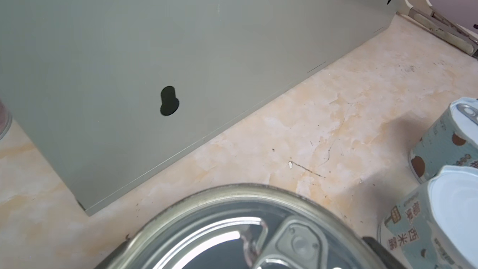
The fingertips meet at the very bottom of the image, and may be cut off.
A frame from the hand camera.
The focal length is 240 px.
how much further does the gripper need to advance to be level with the metal pull-tab lid at pixel (473,113)
[A] 12 cm [B] 23 cm
A
For alignment with the metal pull-tab lid at pixel (473,113), is a rightward move of the end effector required?
[A] Yes [B] No
A
